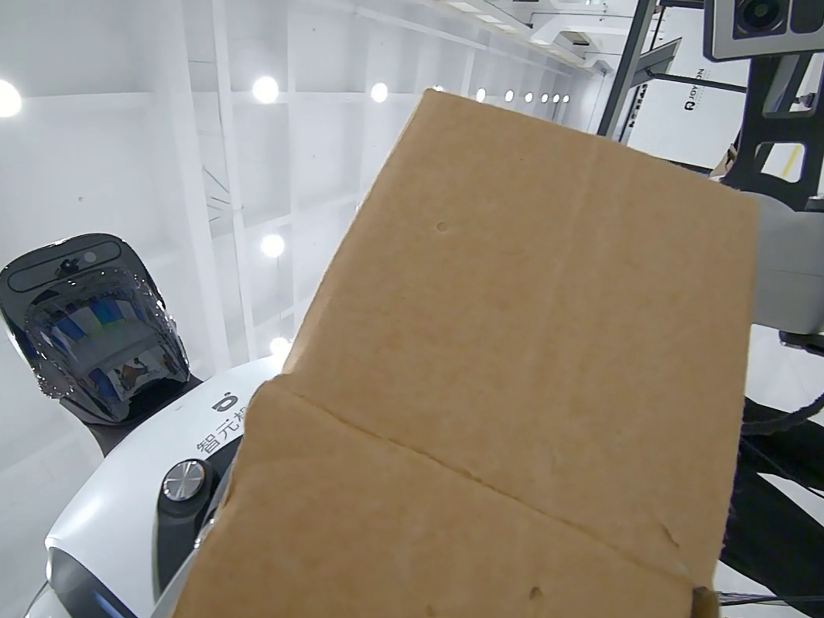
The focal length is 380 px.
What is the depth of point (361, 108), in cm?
352.6
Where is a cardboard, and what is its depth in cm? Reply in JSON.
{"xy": [481, 489], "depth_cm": 5.2}
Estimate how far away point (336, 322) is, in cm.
6.3
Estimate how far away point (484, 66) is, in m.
4.872
